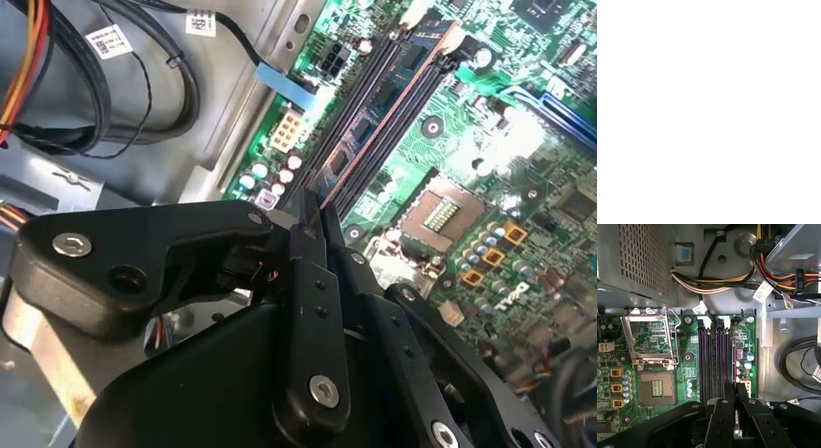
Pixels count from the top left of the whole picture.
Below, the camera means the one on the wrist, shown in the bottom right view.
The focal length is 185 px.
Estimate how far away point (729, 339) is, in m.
0.21
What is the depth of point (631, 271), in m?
0.10
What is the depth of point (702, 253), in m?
0.21
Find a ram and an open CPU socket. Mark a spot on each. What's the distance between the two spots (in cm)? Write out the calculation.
Ram: at (734, 364), depth ~ 21.1 cm
Open CPU socket: at (657, 387), depth ~ 21.7 cm
Offset in the image plane ~ 9.5 cm
Depth offset = 21.7 - 21.1 = 0.6 cm
Distance = sqrt(offset in the image plane**2 + depth offset**2) = sqrt(9.5**2 + 0.6**2) = 9.5 cm
